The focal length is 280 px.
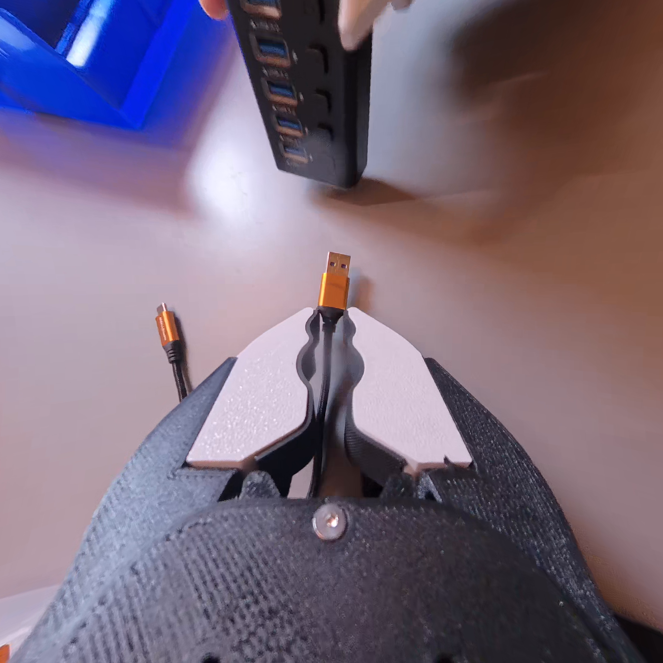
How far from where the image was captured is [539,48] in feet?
0.497

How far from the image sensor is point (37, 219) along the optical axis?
225mm

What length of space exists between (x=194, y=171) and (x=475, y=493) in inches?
9.31

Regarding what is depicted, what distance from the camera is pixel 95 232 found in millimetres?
207

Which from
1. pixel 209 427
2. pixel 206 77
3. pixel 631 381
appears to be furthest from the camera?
pixel 206 77

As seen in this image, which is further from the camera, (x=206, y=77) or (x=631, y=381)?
(x=206, y=77)

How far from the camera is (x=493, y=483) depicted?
2.35 inches

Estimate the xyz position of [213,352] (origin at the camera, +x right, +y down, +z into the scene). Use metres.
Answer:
(-0.071, 0.013, 0.168)

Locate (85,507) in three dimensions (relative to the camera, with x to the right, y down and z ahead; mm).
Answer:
(-150, 107, 169)

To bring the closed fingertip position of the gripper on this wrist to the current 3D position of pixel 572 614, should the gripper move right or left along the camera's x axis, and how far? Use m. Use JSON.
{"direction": "right", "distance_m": 0.035}

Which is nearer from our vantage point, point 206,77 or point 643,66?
point 643,66

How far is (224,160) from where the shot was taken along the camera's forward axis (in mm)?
191

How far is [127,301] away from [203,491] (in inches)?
7.14

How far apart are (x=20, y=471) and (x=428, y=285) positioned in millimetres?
285

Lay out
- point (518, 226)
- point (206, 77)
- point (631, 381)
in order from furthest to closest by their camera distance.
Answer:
point (206, 77), point (518, 226), point (631, 381)

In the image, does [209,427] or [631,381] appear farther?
[631,381]

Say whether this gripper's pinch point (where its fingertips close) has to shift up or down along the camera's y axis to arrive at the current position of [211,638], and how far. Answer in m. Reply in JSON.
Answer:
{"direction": "down", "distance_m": 0.051}

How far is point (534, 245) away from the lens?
0.137m

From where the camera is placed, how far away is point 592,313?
0.126m

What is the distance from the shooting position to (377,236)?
0.156 m

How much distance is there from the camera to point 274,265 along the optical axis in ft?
0.553

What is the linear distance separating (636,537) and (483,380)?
0.079m

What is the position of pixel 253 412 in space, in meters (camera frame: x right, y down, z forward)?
(-0.021, 0.022, 0.075)

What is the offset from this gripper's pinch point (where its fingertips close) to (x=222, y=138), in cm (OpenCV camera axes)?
(-7.6, -12.6, 5.0)

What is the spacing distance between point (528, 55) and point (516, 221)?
3.84 inches

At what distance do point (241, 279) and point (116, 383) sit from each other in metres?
0.106

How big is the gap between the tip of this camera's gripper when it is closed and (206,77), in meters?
0.213
